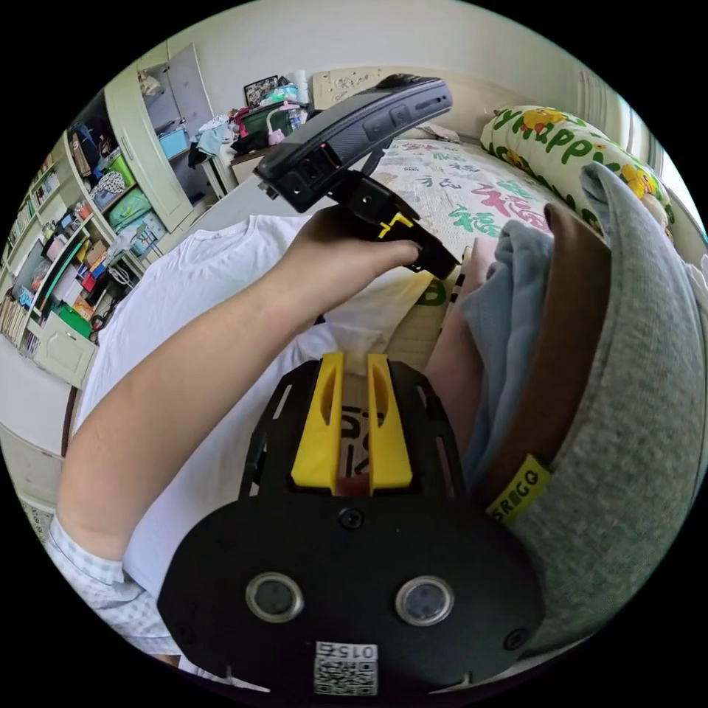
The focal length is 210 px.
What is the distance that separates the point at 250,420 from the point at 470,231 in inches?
16.98

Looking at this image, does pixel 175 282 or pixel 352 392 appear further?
pixel 175 282

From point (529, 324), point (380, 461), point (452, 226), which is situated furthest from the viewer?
point (452, 226)

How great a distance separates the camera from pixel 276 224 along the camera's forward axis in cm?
31.6

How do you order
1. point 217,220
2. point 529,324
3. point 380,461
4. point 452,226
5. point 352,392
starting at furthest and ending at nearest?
1. point 217,220
2. point 452,226
3. point 352,392
4. point 529,324
5. point 380,461

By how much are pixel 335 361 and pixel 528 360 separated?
10.0cm

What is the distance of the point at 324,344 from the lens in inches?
8.84

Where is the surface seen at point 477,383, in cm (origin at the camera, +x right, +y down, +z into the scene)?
(8.9, 1.7, 13.3)

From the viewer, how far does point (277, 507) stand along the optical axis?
0.150 ft

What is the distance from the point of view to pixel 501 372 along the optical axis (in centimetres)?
10.2

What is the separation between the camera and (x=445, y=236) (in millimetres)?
288

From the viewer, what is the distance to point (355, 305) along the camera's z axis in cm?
24.5

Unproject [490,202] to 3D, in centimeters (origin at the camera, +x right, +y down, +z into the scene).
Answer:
(32.9, -37.7, 34.9)

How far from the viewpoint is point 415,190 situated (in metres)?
0.386

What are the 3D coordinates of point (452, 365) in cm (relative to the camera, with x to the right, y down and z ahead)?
(7.6, 0.4, 15.0)

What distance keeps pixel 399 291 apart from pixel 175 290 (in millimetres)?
407

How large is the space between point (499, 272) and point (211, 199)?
3.035 m

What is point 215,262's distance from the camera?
0.311 meters

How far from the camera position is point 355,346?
0.221 metres

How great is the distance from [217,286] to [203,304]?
3.8 centimetres

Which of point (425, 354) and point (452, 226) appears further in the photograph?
point (452, 226)

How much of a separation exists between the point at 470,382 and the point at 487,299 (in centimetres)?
6.0
